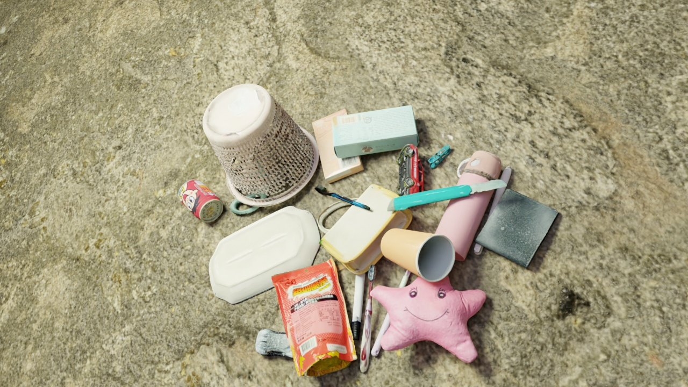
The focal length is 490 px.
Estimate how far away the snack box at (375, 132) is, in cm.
101.9
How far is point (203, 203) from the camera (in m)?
1.096
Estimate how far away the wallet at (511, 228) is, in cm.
85.2
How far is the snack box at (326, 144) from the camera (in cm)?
107.6
